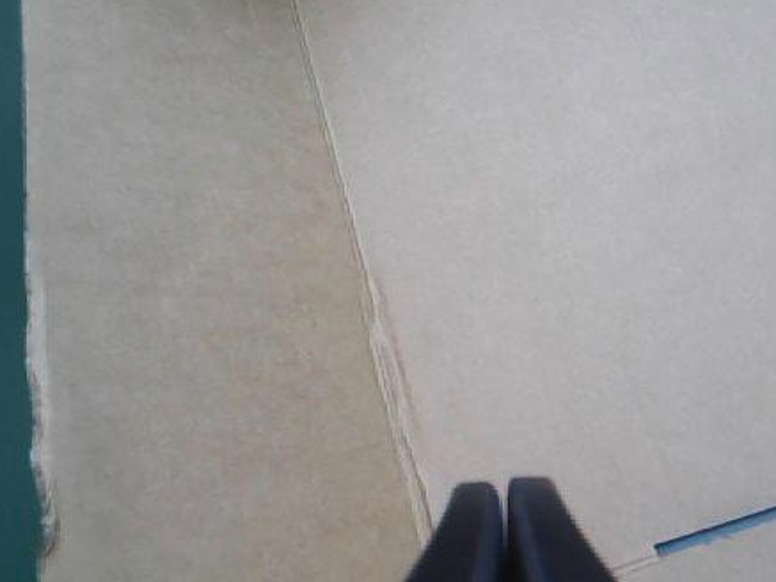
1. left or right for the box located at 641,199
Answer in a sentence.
Relative to my fingers, the box located at 641,199 is on my right.
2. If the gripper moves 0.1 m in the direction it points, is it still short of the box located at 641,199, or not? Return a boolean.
true
